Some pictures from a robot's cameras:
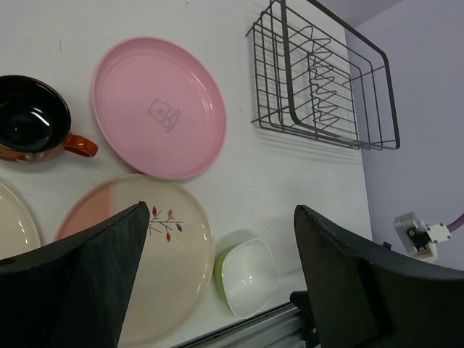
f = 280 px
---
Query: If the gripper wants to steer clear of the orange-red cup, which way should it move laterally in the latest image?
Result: right
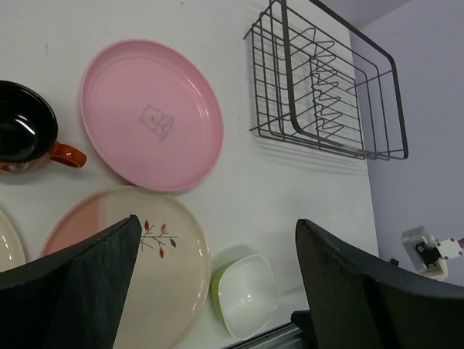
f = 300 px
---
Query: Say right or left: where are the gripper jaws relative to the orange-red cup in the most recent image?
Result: right
